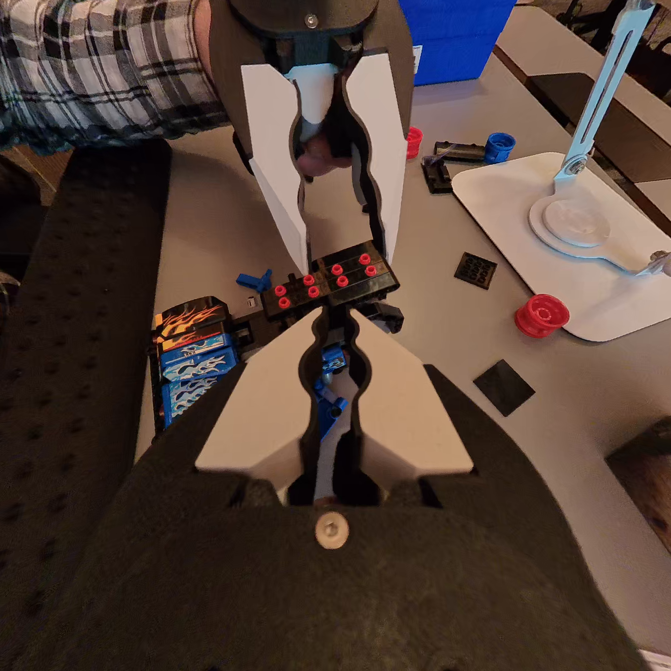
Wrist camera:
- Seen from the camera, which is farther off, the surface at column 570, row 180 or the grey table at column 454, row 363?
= surface at column 570, row 180
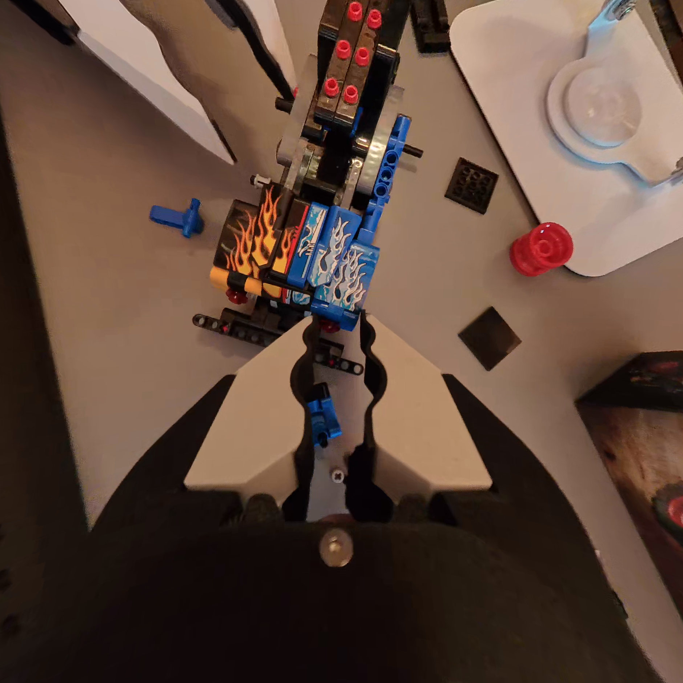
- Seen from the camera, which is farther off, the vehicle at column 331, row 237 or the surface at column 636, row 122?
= surface at column 636, row 122
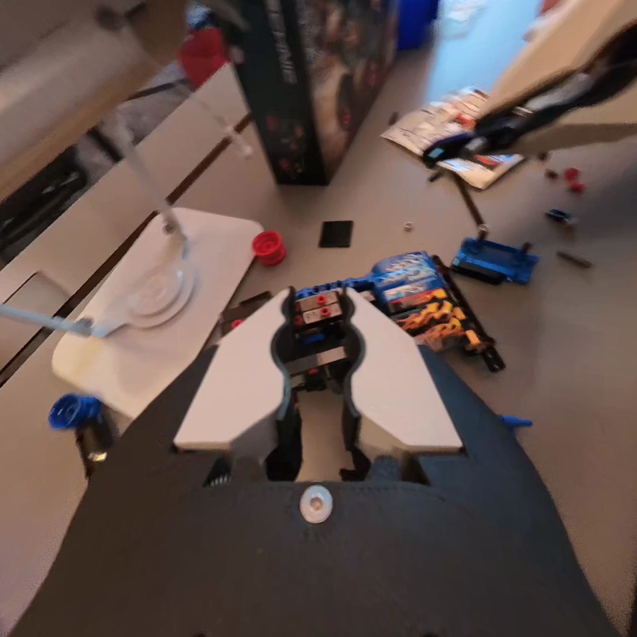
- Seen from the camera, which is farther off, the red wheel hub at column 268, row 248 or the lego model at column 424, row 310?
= red wheel hub
